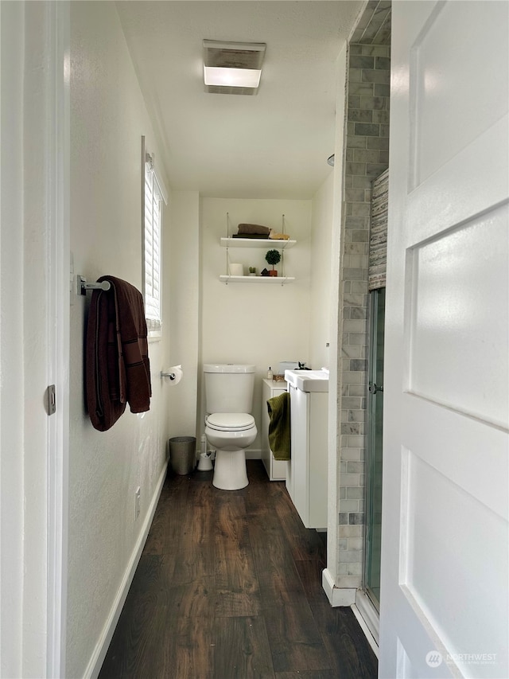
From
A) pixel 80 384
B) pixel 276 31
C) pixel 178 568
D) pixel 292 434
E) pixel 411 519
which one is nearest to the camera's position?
pixel 411 519

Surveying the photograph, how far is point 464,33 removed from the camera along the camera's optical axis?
2.12ft

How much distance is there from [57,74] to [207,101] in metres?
1.42

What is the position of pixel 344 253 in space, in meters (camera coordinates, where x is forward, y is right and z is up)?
(1.81, 0.38, 0.36)

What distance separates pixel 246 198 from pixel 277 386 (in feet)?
5.51

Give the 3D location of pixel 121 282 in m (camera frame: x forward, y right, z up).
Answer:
(1.34, -0.42, 0.18)

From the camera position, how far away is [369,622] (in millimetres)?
1653

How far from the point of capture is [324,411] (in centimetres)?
229

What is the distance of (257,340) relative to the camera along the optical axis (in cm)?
383

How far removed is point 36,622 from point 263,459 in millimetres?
2886

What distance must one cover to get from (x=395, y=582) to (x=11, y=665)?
82 centimetres

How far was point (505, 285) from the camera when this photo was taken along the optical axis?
0.55 metres

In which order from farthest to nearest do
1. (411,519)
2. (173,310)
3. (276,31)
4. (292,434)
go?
(173,310), (292,434), (276,31), (411,519)

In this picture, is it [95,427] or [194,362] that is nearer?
[95,427]

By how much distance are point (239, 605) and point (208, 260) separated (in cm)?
271

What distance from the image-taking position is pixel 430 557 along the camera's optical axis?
29.1 inches

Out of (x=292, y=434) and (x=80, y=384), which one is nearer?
(x=80, y=384)

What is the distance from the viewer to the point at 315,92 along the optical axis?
6.97ft

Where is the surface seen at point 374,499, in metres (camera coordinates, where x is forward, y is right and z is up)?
(1.77, 0.50, -0.66)

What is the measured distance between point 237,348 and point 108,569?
2.42 m

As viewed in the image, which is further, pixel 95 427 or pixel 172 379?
pixel 172 379

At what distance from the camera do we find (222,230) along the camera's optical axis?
3789 millimetres

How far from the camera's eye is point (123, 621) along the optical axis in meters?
1.69
